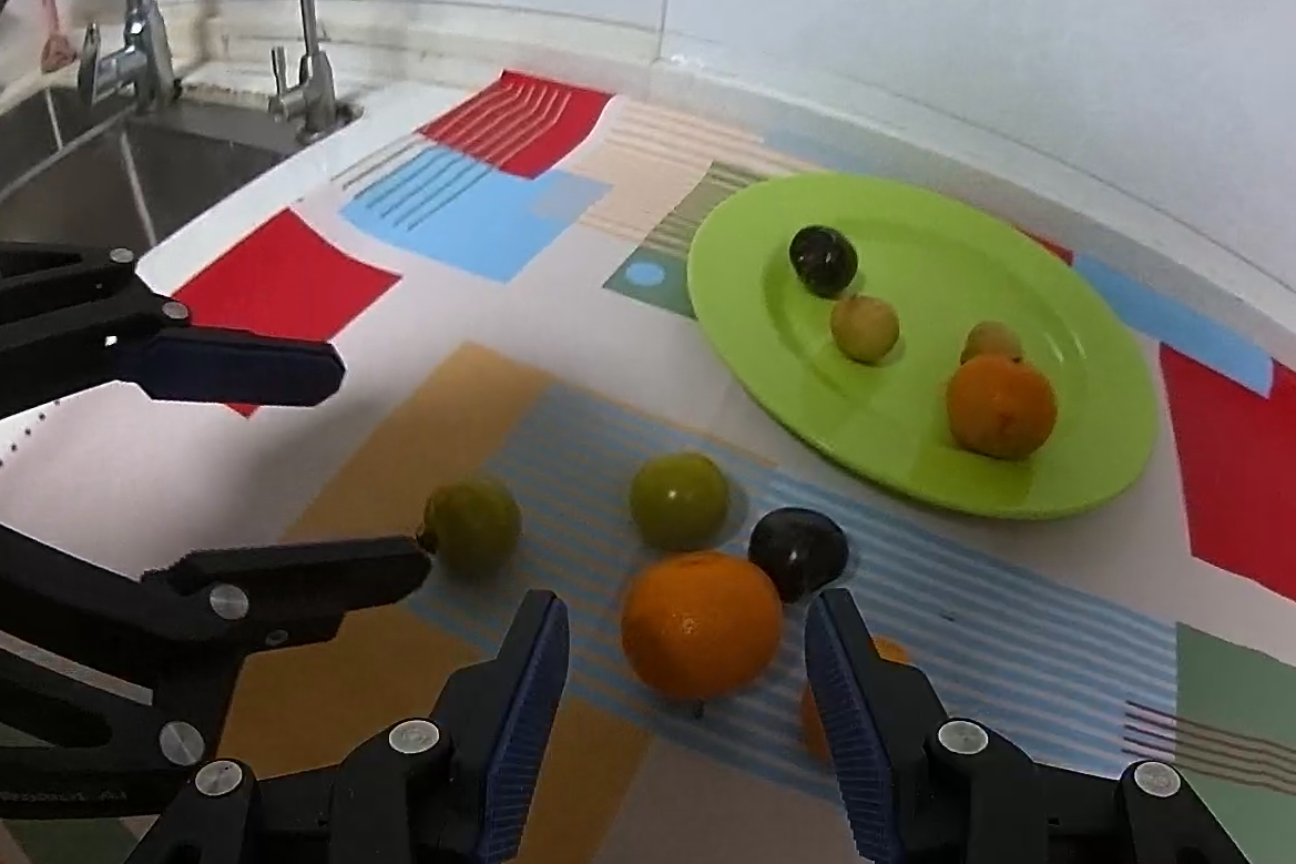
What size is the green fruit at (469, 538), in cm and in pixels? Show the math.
Real size ~ 2.9 cm
Edges: (462, 579), (480, 476)
Size in pixels = sqrt((480 - 462)**2 + (579 - 476)**2) = 105 px
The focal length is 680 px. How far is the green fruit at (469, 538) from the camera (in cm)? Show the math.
Distance = focal length * real size / size in pixels = 680 * 2.9 / 105 = 18.8 cm
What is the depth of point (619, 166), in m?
0.357
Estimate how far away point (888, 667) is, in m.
0.091
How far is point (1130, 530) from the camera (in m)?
0.228
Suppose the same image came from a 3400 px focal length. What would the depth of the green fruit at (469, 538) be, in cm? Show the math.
Distance = focal length * real size / size in pixels = 3400 * 2.9 / 105 = 93.9 cm
